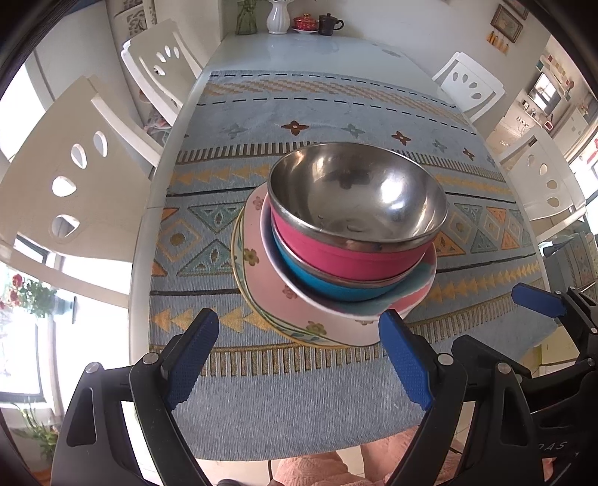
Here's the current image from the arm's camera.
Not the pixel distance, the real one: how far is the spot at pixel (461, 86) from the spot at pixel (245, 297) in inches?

48.1

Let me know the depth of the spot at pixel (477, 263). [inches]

11.0

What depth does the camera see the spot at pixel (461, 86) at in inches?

25.7

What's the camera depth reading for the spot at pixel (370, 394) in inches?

7.9

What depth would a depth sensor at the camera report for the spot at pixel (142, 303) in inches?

8.5

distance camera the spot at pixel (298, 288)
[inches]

5.9

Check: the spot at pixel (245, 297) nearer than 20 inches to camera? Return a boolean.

True

